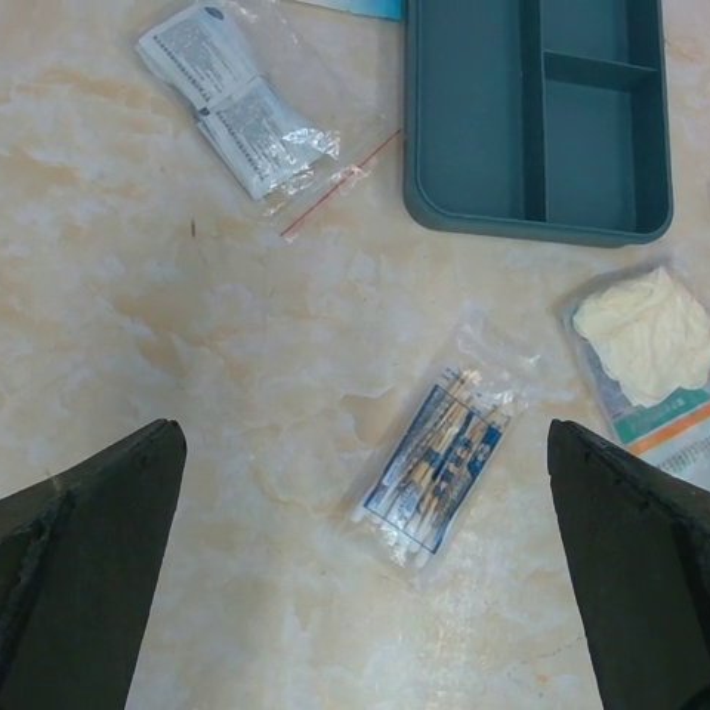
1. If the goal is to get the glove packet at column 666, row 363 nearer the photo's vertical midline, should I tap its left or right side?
Right
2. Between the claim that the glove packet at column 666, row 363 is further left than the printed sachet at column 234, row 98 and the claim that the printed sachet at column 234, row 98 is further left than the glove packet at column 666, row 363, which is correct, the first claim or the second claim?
The second claim
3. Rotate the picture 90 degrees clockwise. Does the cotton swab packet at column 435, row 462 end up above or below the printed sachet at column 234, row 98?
Below
